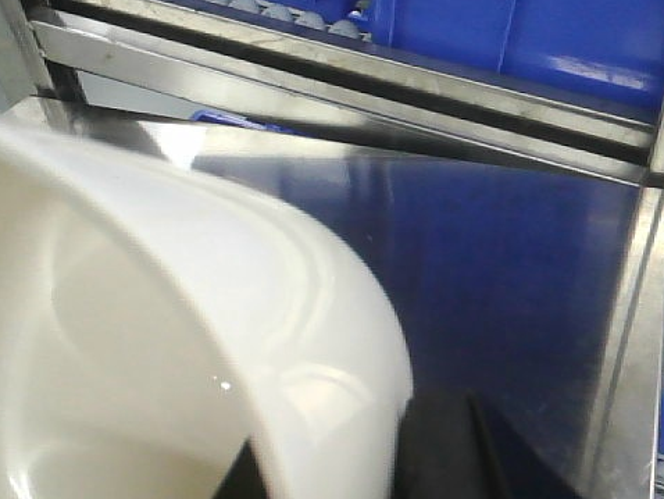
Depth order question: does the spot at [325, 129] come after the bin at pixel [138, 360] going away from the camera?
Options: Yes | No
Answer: Yes
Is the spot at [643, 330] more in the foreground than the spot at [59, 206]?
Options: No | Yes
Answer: No
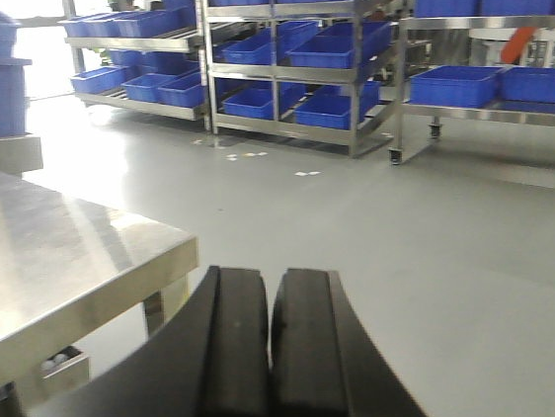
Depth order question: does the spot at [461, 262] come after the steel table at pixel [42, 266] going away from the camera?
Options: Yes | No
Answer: Yes
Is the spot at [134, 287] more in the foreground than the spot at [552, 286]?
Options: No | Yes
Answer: Yes
